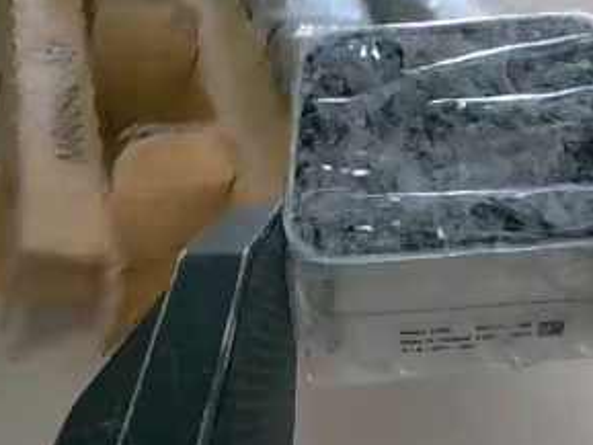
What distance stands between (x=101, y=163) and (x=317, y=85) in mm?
81

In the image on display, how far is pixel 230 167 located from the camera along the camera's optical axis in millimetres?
175

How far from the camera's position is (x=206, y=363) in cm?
6.9

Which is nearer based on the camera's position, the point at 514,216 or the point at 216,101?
the point at 514,216

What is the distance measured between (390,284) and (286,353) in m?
0.015

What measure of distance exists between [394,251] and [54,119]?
11.0cm

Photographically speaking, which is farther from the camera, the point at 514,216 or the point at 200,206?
the point at 200,206

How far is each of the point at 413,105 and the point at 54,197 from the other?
85 mm

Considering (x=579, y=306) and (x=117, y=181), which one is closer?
(x=579, y=306)

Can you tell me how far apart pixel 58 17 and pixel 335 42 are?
0.380ft

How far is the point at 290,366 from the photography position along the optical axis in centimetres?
9.6

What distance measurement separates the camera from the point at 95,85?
0.205 m

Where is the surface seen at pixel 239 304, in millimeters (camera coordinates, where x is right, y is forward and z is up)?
(-5, 77, -7)

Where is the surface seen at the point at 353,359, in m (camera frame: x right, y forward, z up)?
(0.007, 0.100, -0.016)

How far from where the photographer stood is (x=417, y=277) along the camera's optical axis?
88 millimetres

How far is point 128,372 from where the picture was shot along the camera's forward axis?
0.073 meters

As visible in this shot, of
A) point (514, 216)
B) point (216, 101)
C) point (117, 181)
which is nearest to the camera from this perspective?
point (514, 216)

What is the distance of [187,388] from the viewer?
0.067 meters

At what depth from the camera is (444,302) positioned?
91 millimetres

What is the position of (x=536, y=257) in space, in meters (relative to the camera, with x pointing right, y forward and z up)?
(0.026, 0.085, -0.004)

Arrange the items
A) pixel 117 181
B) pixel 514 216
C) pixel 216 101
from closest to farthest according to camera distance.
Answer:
pixel 514 216 < pixel 117 181 < pixel 216 101

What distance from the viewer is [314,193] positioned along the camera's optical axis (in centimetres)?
9.4

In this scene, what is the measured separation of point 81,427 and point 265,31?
0.163 metres
